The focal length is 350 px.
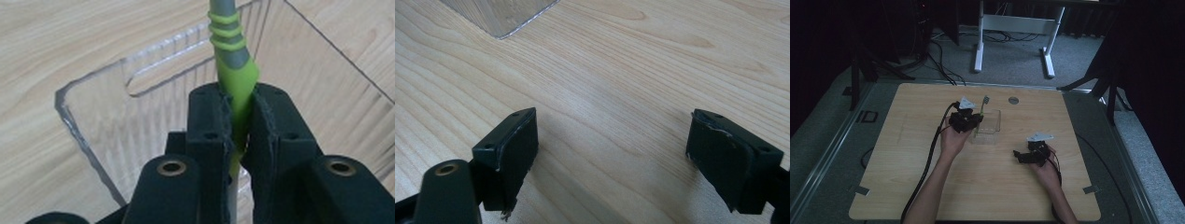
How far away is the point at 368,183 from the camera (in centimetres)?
6.7

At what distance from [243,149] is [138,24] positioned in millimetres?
232

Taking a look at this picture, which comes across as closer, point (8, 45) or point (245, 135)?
point (245, 135)

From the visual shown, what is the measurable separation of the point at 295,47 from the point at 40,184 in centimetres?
17.2

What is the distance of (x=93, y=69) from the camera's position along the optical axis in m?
0.277

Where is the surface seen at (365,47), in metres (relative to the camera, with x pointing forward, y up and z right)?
(0.321, 0.061, 0.158)

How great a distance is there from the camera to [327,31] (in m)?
0.330

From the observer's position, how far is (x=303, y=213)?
0.079 m

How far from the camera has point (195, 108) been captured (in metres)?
0.094

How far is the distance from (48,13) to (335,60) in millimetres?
260

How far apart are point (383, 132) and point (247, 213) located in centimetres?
10.1

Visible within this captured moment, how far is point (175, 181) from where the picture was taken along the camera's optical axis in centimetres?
6.9

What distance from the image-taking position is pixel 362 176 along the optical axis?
69mm

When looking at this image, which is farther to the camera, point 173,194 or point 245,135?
point 245,135

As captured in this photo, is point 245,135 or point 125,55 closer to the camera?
point 245,135

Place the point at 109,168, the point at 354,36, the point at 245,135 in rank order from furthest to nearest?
the point at 354,36 → the point at 109,168 → the point at 245,135

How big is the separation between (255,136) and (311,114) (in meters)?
0.094

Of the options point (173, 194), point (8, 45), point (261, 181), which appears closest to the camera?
point (173, 194)

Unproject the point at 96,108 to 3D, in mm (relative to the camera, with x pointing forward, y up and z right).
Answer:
(133, 2, -38)

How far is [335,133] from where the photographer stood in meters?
0.172

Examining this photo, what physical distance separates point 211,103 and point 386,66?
0.272 meters

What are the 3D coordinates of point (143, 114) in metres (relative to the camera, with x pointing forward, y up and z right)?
(0.156, -0.001, -0.024)

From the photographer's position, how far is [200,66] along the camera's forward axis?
0.160 meters
